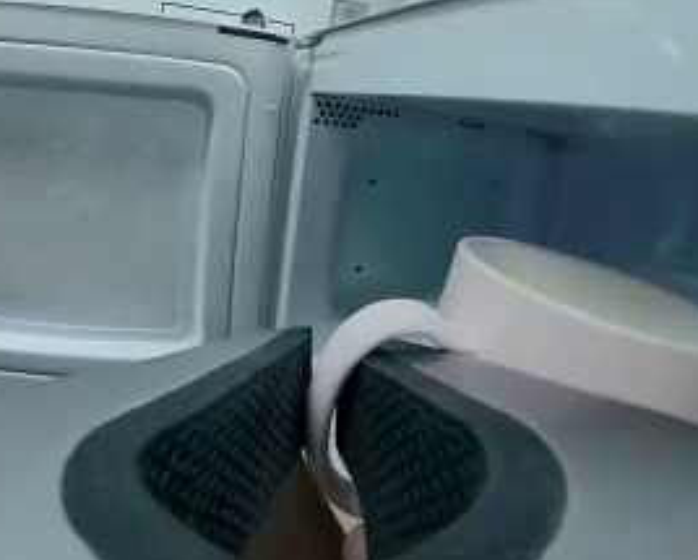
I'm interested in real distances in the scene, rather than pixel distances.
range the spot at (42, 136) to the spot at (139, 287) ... 10.4 cm.
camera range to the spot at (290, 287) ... 24.8 cm.
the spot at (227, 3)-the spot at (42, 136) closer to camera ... The spot at (42, 136).
